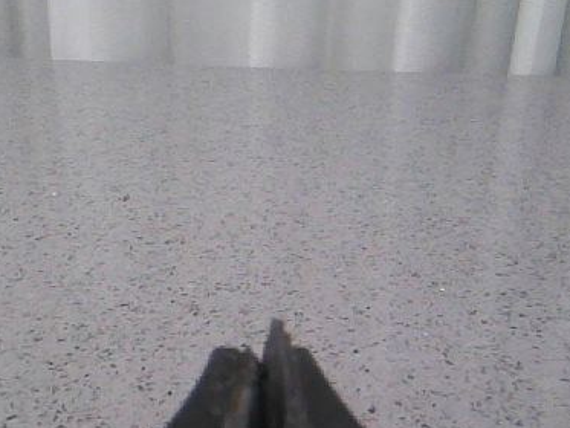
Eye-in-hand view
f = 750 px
true distance the surface at (495, 252) to the surface at (307, 34) = 40.1 cm
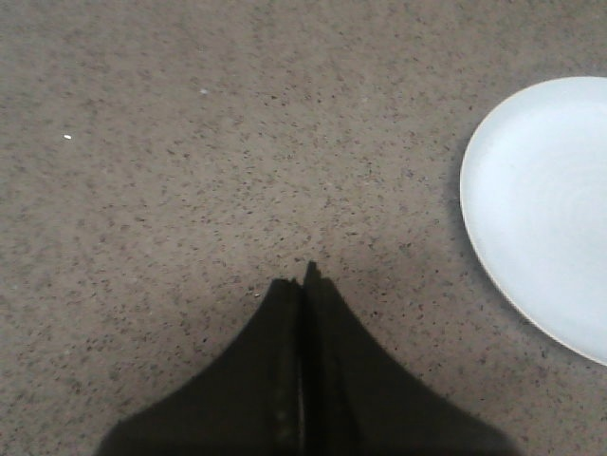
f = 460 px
true distance the surface at (222, 194) to the surface at (444, 389) = 16.9 cm
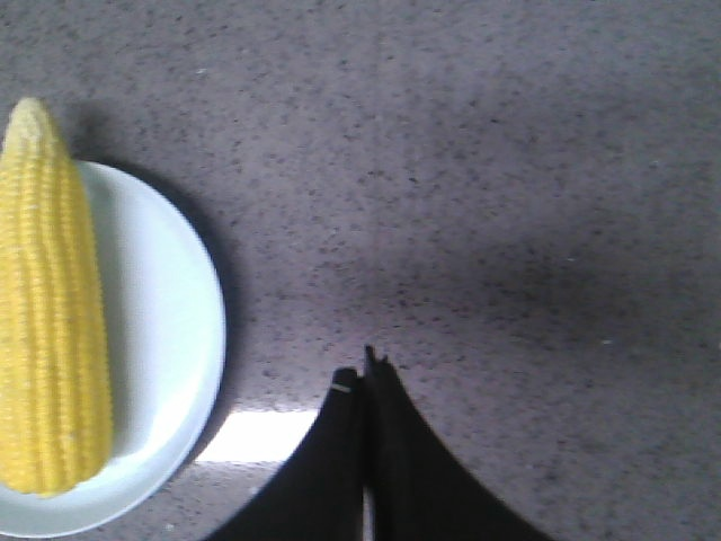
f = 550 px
true distance the surface at (523, 80) to the surface at (168, 197) = 19.6 cm
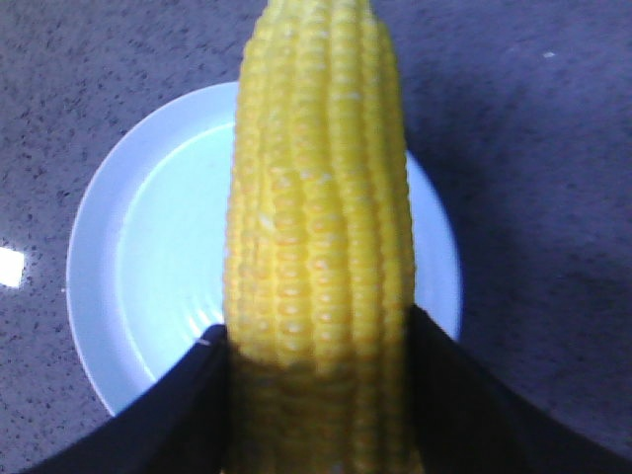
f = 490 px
true distance the surface at (253, 41) to the surface at (602, 317) = 18.4 cm
